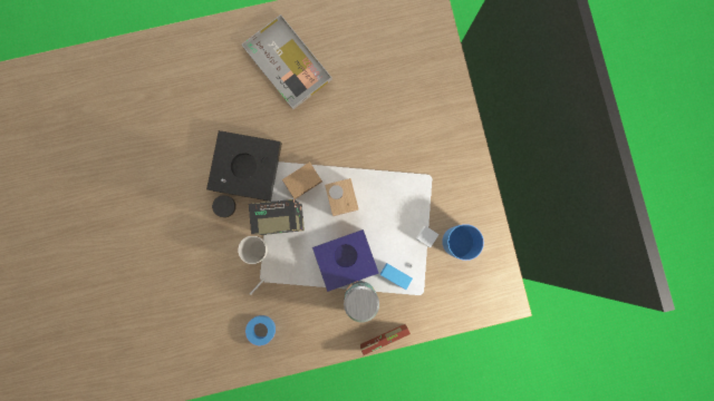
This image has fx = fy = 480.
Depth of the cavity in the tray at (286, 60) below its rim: 1.2 cm
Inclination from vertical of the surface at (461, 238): 90 deg
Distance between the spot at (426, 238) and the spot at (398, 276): 9.6 cm
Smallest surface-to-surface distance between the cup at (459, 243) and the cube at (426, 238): 1.4 cm
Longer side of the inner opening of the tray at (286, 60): 17.5 cm
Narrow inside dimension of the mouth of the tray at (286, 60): 10.4 cm
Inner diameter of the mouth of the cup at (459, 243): 6.8 cm
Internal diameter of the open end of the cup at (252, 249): 5.3 cm
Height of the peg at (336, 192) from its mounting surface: 1.8 cm
